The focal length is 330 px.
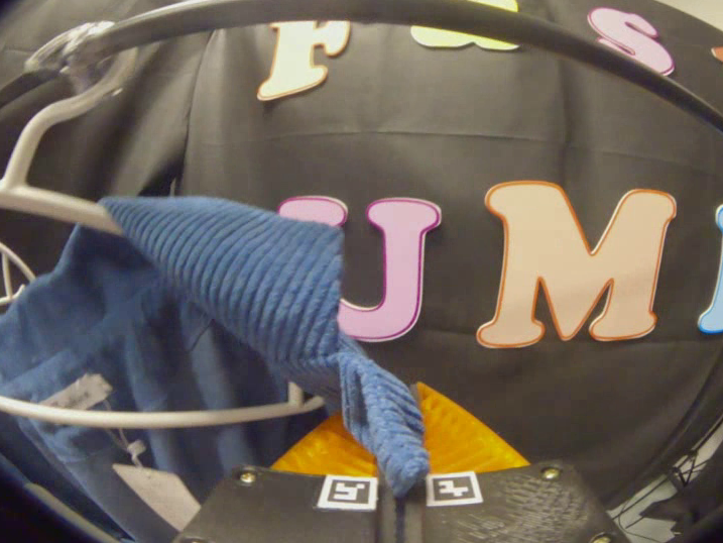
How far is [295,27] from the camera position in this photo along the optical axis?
572 millimetres

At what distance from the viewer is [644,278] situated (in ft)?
1.256

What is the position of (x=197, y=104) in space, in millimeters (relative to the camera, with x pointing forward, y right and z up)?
(667, -456, 490)

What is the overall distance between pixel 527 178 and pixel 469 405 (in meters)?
0.469

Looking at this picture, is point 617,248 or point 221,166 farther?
point 221,166

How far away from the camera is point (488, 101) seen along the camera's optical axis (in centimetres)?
45.0

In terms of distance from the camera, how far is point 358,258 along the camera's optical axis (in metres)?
0.570

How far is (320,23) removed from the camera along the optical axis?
0.551m

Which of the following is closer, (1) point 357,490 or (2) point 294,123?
(1) point 357,490

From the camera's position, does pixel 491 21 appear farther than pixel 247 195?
No

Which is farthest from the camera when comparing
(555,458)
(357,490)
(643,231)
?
(555,458)

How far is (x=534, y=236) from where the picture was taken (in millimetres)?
441

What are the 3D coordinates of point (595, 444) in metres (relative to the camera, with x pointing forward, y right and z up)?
(0.453, 0.480, -0.436)

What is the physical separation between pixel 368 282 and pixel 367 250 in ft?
0.206

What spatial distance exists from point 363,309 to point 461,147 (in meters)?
0.362

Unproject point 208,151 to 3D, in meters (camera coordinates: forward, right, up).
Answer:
(0.653, -0.372, 0.312)

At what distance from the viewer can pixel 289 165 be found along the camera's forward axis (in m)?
0.600

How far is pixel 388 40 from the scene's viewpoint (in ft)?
1.648

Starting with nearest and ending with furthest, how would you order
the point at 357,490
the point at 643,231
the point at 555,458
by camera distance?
the point at 357,490 → the point at 643,231 → the point at 555,458

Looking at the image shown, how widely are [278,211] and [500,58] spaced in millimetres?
554

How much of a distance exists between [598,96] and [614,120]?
0.198ft

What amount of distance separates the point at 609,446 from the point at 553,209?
23.82 inches

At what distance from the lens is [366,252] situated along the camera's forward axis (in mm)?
562
